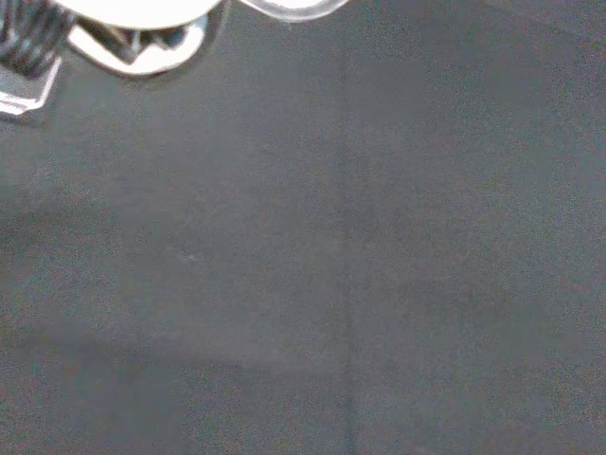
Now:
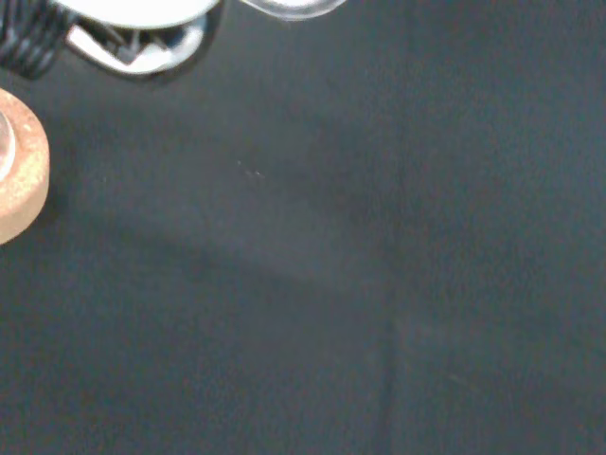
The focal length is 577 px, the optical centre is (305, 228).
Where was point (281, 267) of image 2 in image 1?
[219, 356]
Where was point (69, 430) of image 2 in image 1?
out of view
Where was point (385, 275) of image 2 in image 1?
[335, 352]
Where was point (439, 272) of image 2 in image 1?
[395, 342]
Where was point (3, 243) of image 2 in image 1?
out of view
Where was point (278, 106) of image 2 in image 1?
[214, 184]
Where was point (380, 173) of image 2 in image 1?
[325, 243]
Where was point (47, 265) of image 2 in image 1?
out of view
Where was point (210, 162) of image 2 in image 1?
[139, 251]
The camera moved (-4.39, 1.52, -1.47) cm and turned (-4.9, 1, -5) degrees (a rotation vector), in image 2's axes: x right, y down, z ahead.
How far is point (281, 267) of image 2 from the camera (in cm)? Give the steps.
In image 1: (219, 356)
Lens distortion: small
With the camera's turn undone = (219, 356) rotated by (4.9, -1, 5) degrees = (201, 297)
Disparity in x = 201 − 281 = -80 px
Pixels from centre = 201 − 305 = -104 px
Depth = (focal length × move right − pixels from centre × move ahead) / disparity = (577 × (-4.39) − (-104) × (-1.47)) / (-80) = (-2533.03 − 152.88) / (-80) = -2685.91 / (-80) = 33.6 cm
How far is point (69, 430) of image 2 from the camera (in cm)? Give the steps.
In image 1: out of view, so can't triangulate
Estimated depth ≈ 26.1 cm
